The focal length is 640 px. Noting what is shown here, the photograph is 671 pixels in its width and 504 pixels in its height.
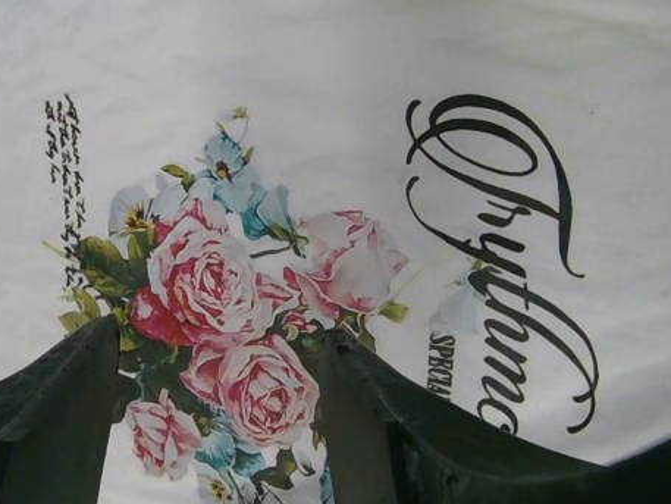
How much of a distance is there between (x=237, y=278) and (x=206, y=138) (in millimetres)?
70

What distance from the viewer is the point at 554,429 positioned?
272 mm

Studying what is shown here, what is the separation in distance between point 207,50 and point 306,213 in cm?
9.0

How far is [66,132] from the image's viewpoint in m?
0.333

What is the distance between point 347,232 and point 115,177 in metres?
0.132

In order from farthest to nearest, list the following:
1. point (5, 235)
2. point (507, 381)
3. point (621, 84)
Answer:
point (5, 235)
point (507, 381)
point (621, 84)

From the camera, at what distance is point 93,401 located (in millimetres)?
112

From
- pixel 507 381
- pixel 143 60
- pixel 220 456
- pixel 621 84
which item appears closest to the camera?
pixel 621 84

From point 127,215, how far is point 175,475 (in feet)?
0.495

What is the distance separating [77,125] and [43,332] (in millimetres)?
132

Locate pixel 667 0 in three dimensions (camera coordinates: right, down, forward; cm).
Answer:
(10.8, -8.4, 23.2)

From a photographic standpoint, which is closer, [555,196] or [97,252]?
[555,196]

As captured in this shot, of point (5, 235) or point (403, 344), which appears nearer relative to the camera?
point (403, 344)

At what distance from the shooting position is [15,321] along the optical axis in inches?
14.83

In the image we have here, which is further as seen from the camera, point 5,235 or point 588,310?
point 5,235

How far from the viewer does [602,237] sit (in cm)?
25.2

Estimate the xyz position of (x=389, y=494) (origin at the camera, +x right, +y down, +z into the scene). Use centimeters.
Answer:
(0.7, 3.1, 8.3)

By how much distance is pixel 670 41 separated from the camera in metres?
0.234

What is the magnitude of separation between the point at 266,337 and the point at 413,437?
23.7cm

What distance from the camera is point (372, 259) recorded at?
286mm

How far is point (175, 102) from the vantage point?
1.002 feet

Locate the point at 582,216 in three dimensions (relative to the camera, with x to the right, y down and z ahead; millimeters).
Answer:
(90, -13, 254)

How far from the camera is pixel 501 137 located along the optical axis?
25.8 centimetres
